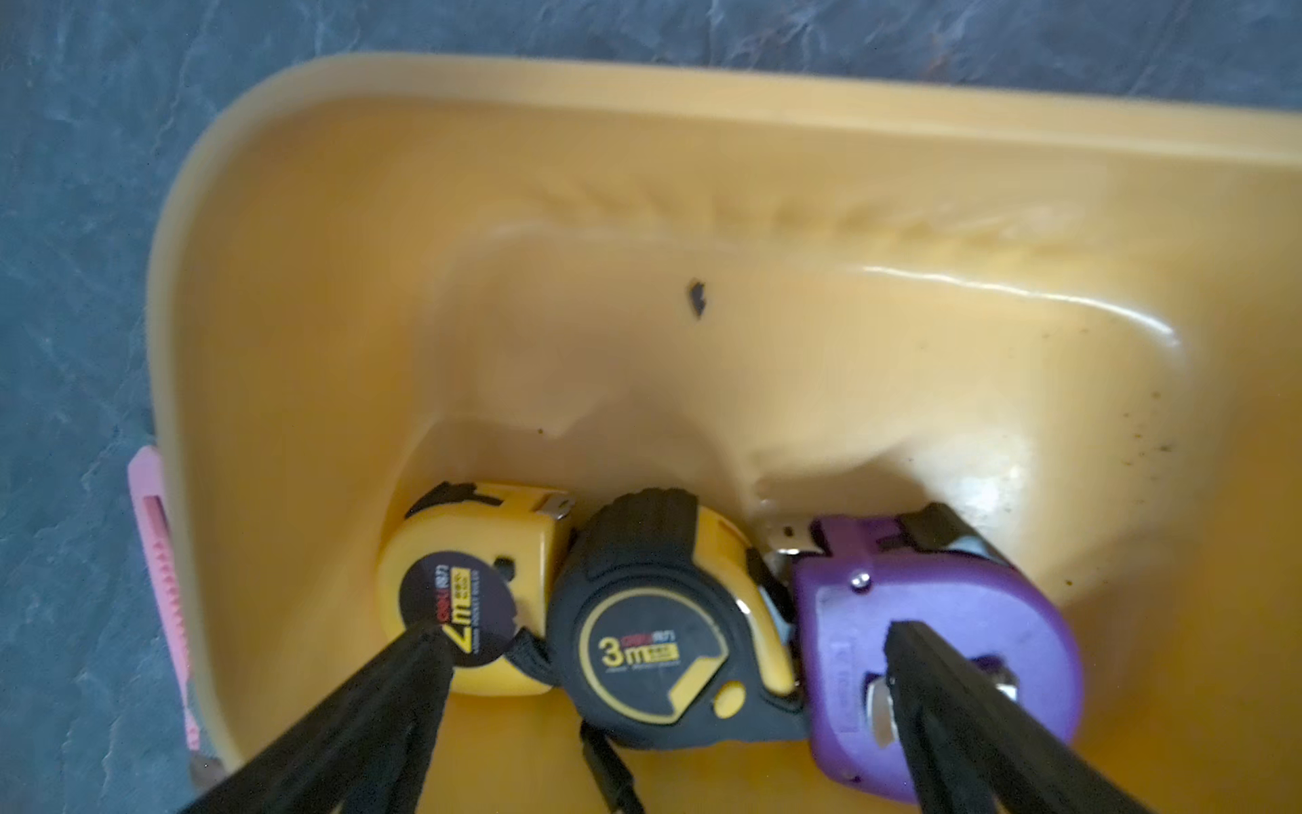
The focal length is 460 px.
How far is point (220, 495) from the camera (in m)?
0.10
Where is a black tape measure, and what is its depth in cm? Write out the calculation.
Pixel: (671, 656)
Endpoints: (548, 648), (784, 603)
Apparent span = sqrt((784 - 548)^2 + (648 - 603)^2) = 240 px
True span: about 6.4 cm
Distance from the camera = focal length * true span / apparent span = 460 * 6.4 / 240 = 12.3 cm
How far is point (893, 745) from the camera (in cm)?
11.5
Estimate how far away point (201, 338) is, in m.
0.09
